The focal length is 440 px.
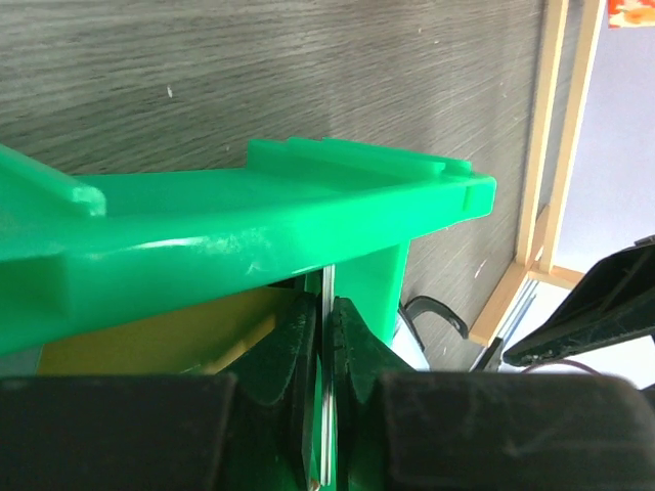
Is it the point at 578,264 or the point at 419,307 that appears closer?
the point at 419,307

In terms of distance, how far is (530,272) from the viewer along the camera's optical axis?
0.53 m

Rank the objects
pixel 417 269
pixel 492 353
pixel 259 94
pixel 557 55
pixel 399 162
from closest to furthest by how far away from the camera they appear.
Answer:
pixel 399 162, pixel 259 94, pixel 417 269, pixel 557 55, pixel 492 353

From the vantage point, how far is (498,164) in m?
0.40

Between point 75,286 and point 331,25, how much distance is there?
156 millimetres

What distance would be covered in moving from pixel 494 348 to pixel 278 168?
518mm

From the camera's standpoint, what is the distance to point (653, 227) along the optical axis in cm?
61.9

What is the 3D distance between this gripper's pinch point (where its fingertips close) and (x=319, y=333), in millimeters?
28

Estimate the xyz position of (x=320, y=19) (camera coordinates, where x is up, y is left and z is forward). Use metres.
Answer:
(0.086, 0.002, 0.169)

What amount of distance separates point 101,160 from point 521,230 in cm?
49.1

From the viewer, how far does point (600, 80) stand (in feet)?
1.89

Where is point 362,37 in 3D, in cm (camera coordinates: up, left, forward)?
(9.1, -1.5, 19.2)

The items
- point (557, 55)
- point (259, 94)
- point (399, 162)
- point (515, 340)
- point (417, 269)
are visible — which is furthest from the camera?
point (515, 340)

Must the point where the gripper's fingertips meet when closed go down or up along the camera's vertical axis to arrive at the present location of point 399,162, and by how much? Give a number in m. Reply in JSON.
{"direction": "up", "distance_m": 0.042}

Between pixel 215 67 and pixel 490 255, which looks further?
pixel 490 255

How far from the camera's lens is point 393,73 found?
220 mm

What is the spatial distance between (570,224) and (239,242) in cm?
73.5

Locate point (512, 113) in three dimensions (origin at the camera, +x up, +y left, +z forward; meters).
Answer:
(0.117, -0.163, 0.389)

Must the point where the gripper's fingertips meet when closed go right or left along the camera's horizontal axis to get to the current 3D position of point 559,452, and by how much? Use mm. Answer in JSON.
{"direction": "right", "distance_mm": 18}

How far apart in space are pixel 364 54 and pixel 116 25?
0.11 metres

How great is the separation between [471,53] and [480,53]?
0.65 inches

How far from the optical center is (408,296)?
0.31m

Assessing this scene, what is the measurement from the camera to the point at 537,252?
531 mm

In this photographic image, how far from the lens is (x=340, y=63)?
18.5 cm

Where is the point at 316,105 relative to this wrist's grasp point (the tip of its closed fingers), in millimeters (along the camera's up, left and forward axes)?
(76, 3, 31)

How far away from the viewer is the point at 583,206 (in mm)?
662

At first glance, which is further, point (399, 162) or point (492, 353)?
point (492, 353)
